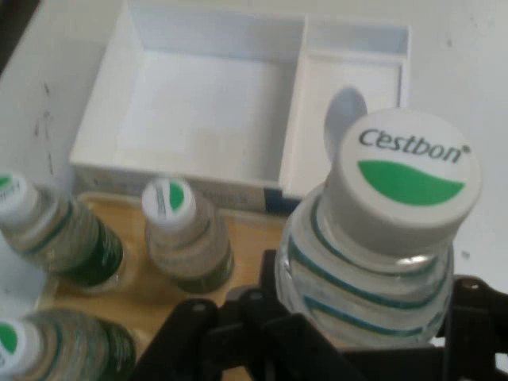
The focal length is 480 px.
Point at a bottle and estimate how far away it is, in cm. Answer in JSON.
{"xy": [46, 226], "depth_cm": 33.1}
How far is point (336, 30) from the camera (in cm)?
50.2
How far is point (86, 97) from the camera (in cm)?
55.9
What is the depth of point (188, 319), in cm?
12.4
